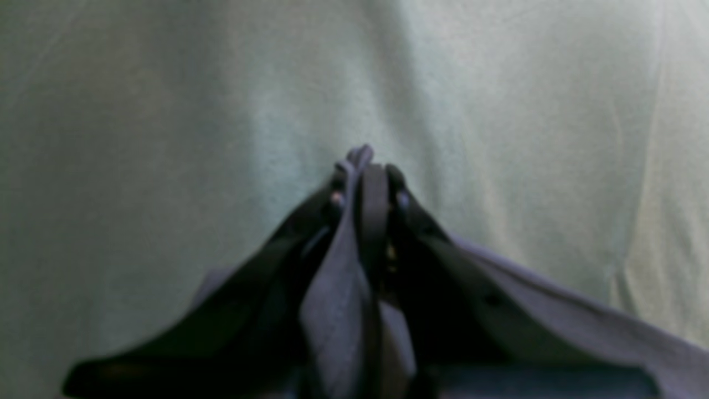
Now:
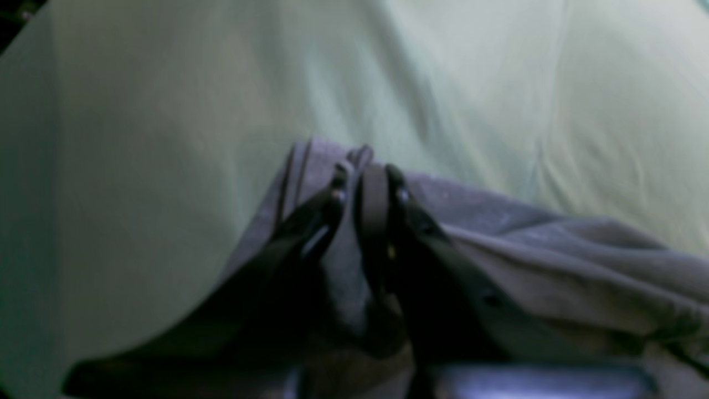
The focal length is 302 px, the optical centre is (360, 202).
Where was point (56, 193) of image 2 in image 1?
out of view
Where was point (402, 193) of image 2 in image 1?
on the gripper
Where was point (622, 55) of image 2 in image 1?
out of view
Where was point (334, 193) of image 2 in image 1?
on the gripper
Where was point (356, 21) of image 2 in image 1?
[343, 25]
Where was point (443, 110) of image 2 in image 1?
[471, 183]
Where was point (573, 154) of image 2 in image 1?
[661, 256]
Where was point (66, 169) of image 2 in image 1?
out of view
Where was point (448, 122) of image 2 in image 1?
[477, 205]
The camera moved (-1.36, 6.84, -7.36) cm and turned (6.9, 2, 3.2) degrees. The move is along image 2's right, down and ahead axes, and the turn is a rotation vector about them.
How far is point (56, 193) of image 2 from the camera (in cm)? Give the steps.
Match in image 1: out of view, so can't triangulate
Depth by eye: about 15.2 cm
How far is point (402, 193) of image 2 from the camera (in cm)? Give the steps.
Match in image 1: it moves with the camera, so can't triangulate
Depth by eye: about 10.5 cm
